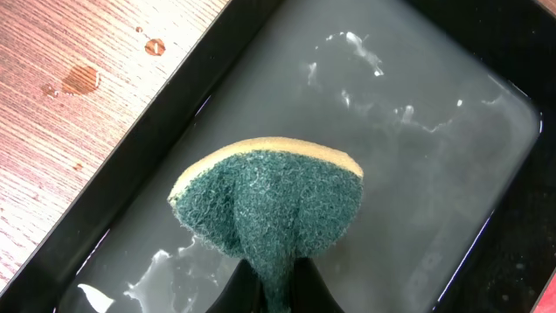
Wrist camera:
What's the 3D distance the black tray located at 174,97 to the green sponge located at 270,205, in inches?
The distance is about 2.8 inches.
What's the 3D distance pixel 350,154 to pixel 443,299, in inches?
The distance is about 3.8 inches.
What's the 3D distance pixel 94,79 to pixel 427,113, in inches?
The distance is about 7.3 inches.
What's the 3D distance pixel 394,261 to pixel 264,43, in inches?
The distance is about 5.6 inches.
